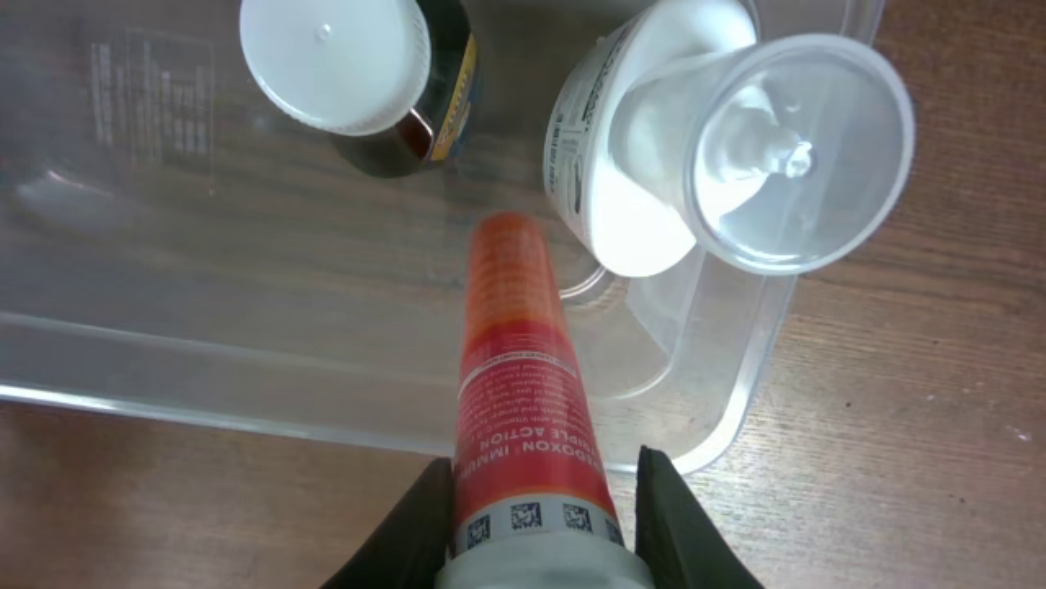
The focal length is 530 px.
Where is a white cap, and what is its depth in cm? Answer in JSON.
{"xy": [335, 51], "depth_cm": 9.0}
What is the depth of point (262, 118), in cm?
20.0
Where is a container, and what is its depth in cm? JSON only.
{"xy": [234, 280], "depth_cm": 21.9}
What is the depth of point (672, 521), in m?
0.069
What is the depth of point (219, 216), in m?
0.210
